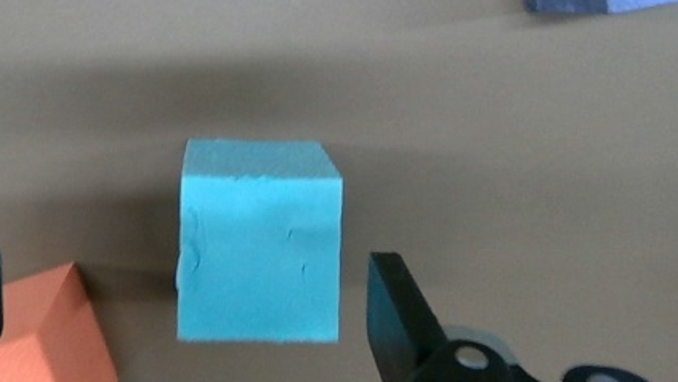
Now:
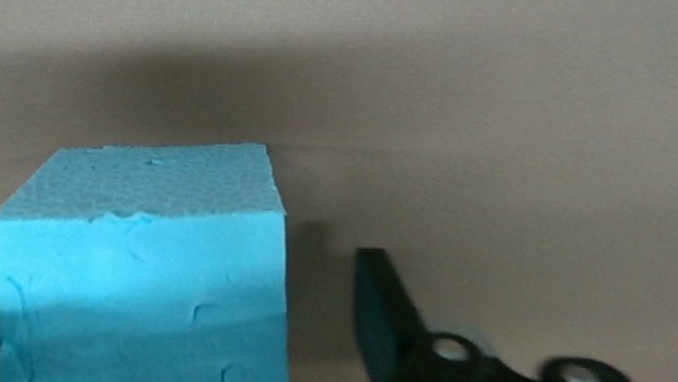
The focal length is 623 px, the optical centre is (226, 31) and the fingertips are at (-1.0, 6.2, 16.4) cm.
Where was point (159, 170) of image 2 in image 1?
[260, 155]
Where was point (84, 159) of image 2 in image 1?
[210, 146]
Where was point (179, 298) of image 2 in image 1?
[282, 225]
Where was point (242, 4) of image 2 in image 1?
[307, 51]
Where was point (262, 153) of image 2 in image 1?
[319, 147]
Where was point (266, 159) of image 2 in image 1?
[323, 151]
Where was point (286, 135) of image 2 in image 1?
[330, 136]
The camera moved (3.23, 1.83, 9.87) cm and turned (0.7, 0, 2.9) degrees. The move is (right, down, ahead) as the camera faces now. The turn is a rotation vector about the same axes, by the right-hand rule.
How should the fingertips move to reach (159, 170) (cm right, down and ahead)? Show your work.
Same point in image 1: (260, 155)
Lens distortion: small
Corrected for the turn = (260, 155) rotated by (-0.7, 0, -2.9) degrees = (267, 161)
Parallax in x = 267 - 159 = 108 px
Pixels from centre = 267 - 226 = 41 px
Depth = (focal length × move right - pixels from centre × move ahead) / parallax = (623 × 3.23 - 41 × 9.87) / 108 = (2012.29 - 404.67) / 108 = 1607.62 / 108 = 14.9 cm
Right of the camera = (x - centre x) × depth / focal length = (159 - 226) × 14.9 / 623 = -1.6 cm
Down from the camera = (y - centre y) × depth / focal length = (170 - 31) × 14.9 / 623 = 3.3 cm
Offset = (right, down, depth) - fingertips = (-1.6, 3.3, 14.9) - (-1.0, 6.2, 16.4) = (-0.6, -2.9, -1.5) cm
Between the fingers? no
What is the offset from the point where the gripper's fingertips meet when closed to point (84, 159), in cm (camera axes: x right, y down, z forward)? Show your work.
Same point in image 1: (210, 146)
Lens distortion: small
Corrected for the turn = (210, 146) rotated by (-0.7, 0, -2.9) degrees = (216, 155)
Parallax in x = 216 - 84 = 132 px
Pixels from centre = 216 - 226 = -10 px
Depth = (focal length × move right - pixels from centre × move ahead) / parallax = (623 × 3.23 - (-10) × 9.87) / 132 = (2012.29 - (-98.7)) / 132 = 2110.99 / 132 = 16.0 cm
Right of the camera = (x - centre x) × depth / focal length = (84 - 226) × 16.0 / 623 = -3.6 cm
Down from the camera = (y - centre y) × depth / focal length = (159 - 31) × 16.0 / 623 = 3.3 cm
Offset = (right, down, depth) - fingertips = (-3.6, 3.3, 16.0) - (-1.0, 6.2, 16.4) = (-2.6, -2.9, -0.4) cm
Between the fingers? no
